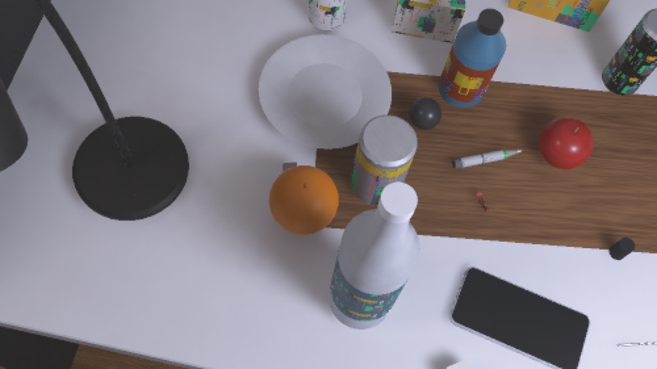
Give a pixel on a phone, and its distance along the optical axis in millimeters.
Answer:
(521, 321), 847 millimeters

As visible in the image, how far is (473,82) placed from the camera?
0.912m

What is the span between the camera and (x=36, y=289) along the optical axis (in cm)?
83.5

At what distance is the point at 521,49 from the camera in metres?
1.019

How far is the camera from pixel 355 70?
0.977 metres

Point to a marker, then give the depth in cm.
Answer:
(482, 158), 92.8 cm

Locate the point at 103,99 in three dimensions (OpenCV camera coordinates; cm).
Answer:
(-22.9, -8.7, 73.5)

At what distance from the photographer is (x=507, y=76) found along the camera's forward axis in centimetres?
99.8

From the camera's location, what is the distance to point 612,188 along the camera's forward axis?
3.071 ft

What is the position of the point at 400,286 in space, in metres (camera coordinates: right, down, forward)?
(0.071, 0.100, 0.704)

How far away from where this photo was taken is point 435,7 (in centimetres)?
95.1

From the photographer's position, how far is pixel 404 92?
976 millimetres

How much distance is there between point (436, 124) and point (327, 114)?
0.472ft
